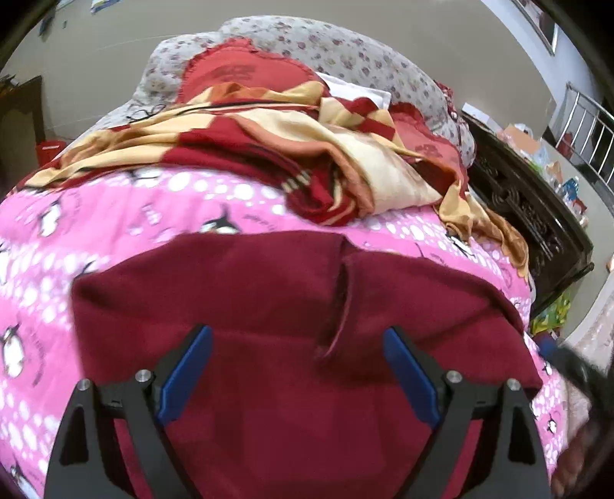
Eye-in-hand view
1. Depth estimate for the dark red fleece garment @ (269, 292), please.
Its depth is about 14.8 centimeters.
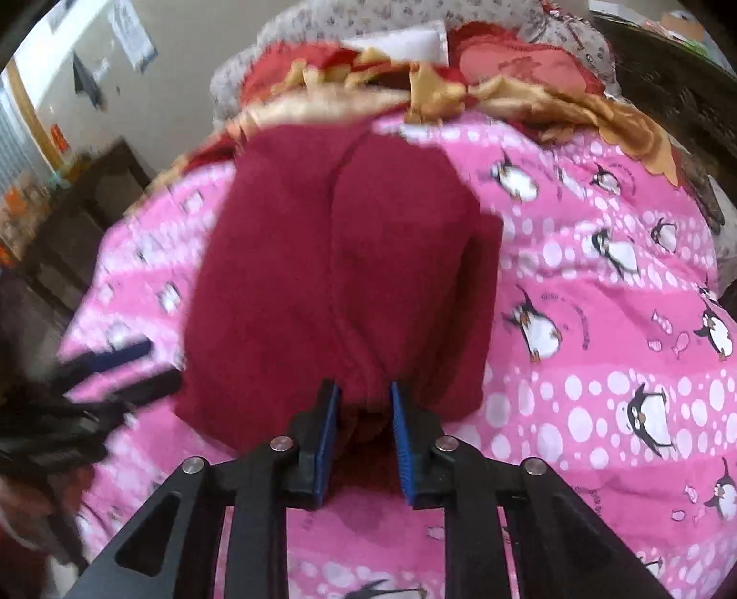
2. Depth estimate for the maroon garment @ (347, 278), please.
Its depth is about 14.7 centimeters.
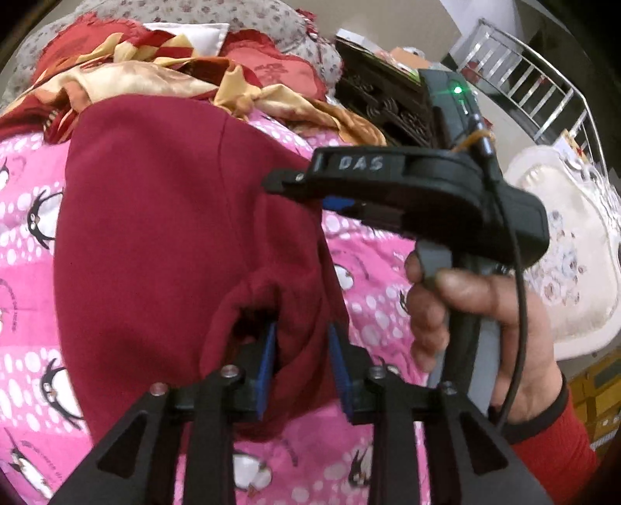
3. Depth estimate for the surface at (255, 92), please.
Its depth is about 28.1 centimeters.
